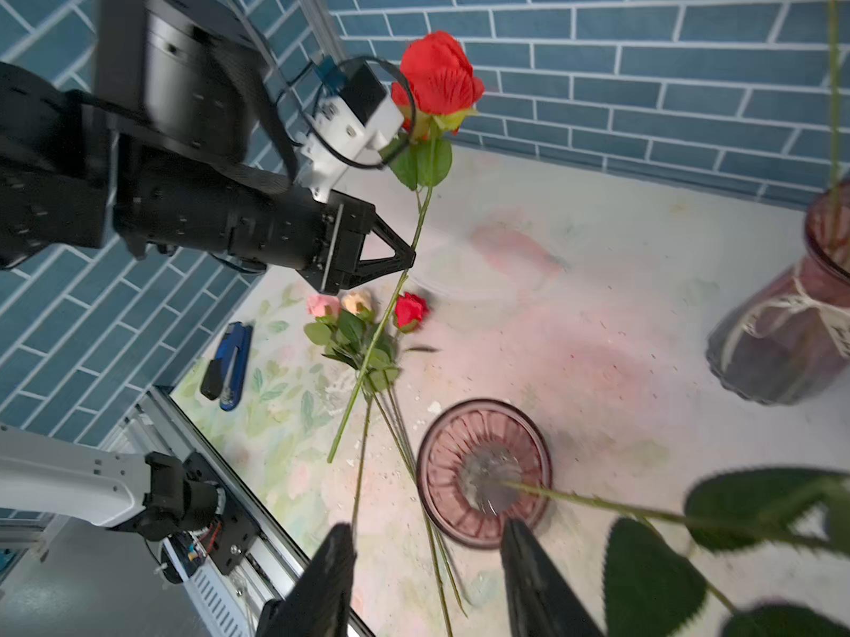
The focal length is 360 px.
As for the pink rose located at (323,306) and the red rose located at (436,69), the farther away is the pink rose.
Measured across, the red rose located at (436,69) comes to 4.8 centimeters.
The red rose located at (436,69) and the stem located at (369,401) sit about 41.5 centimeters from each other.
